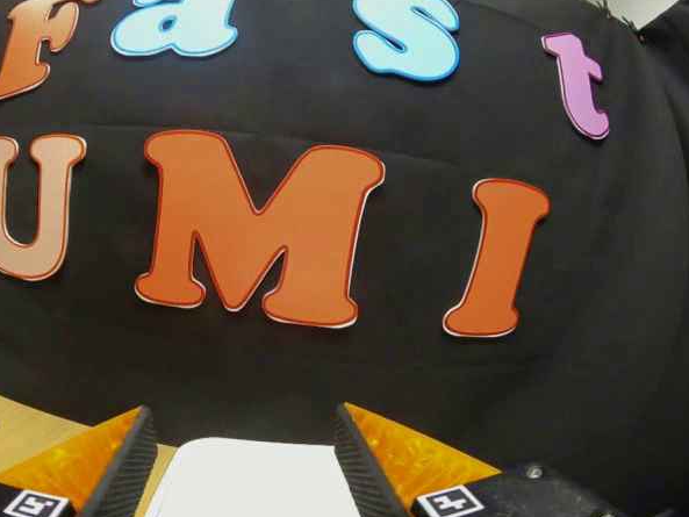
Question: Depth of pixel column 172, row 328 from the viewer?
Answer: 21.4 in

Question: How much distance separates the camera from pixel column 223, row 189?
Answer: 19.6 in

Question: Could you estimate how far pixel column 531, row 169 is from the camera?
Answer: 21.9 in

